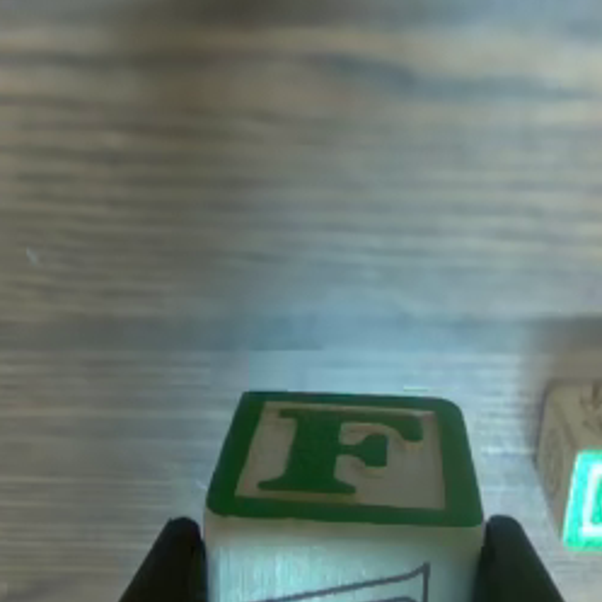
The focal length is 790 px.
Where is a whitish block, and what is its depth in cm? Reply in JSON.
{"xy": [344, 504], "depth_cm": 8.5}
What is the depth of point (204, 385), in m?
0.215
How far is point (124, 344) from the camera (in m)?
0.210
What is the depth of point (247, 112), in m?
0.184
